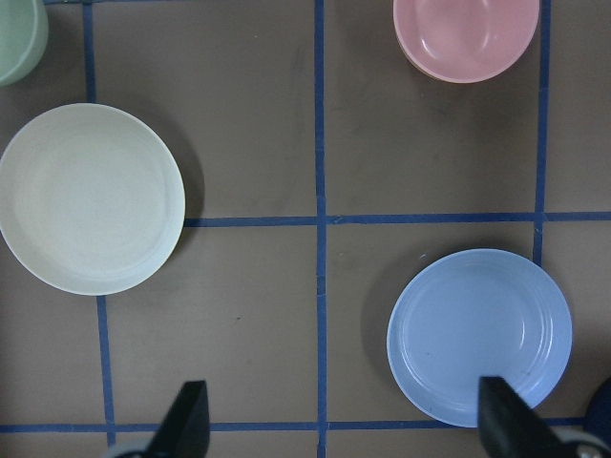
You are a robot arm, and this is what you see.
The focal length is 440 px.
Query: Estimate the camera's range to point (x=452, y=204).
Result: Around 48.5 cm
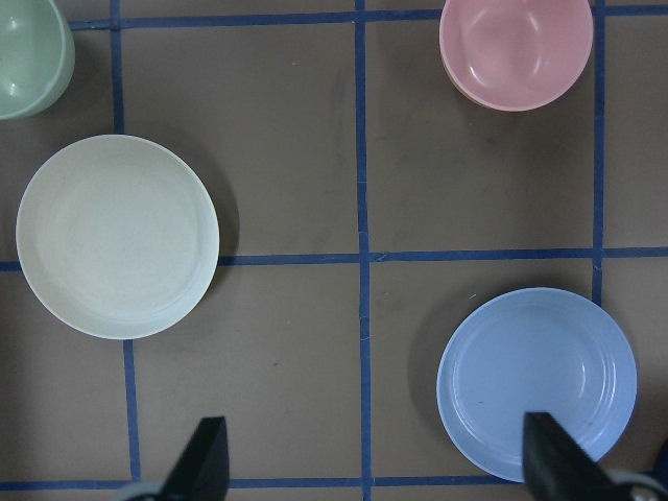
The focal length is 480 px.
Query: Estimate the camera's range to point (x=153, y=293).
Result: Around 49.2 cm
